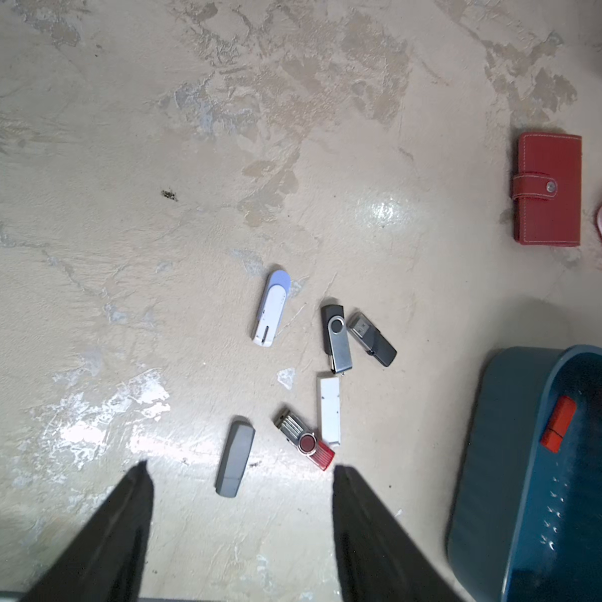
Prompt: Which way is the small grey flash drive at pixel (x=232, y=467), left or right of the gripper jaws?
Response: left

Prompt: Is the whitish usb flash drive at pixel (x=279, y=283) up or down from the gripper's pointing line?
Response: down

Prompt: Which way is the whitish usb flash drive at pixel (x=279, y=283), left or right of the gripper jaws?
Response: right

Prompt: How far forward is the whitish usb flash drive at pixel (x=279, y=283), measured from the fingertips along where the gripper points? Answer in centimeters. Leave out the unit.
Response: 18.7

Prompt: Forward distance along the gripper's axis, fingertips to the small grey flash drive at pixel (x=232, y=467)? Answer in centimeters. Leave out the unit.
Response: 11.7

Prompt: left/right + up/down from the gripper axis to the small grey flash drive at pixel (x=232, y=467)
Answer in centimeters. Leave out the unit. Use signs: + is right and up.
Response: [-1.5, -14.6]

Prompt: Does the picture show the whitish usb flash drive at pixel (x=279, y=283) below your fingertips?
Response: no

